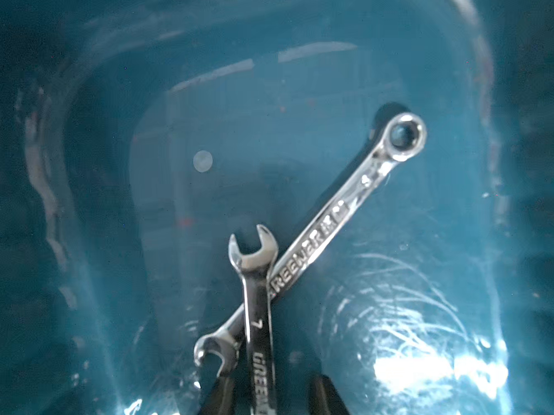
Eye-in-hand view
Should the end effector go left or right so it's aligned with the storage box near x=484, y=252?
right

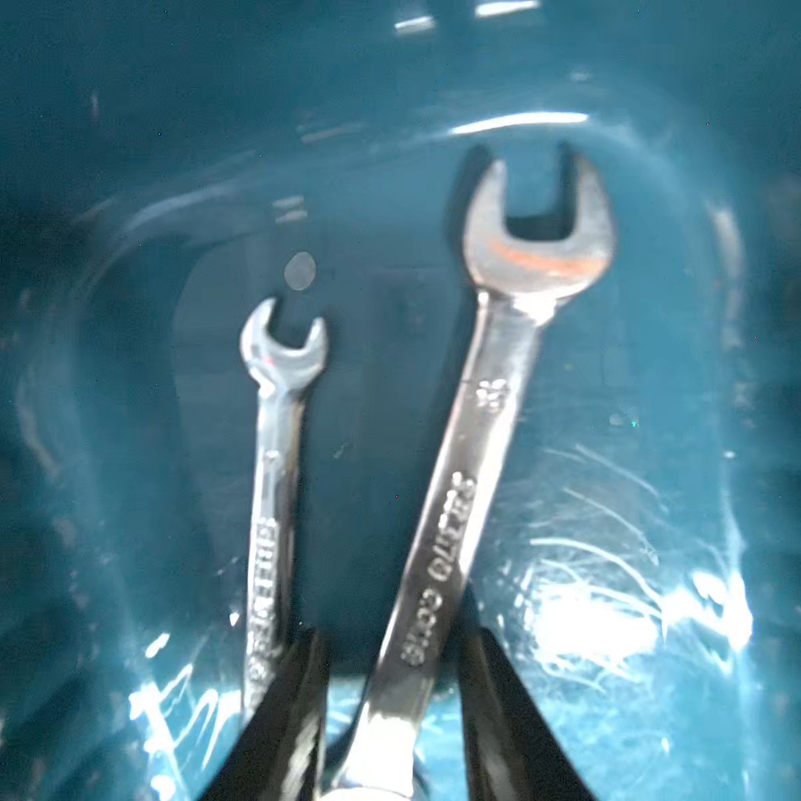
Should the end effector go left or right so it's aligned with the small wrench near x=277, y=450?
left

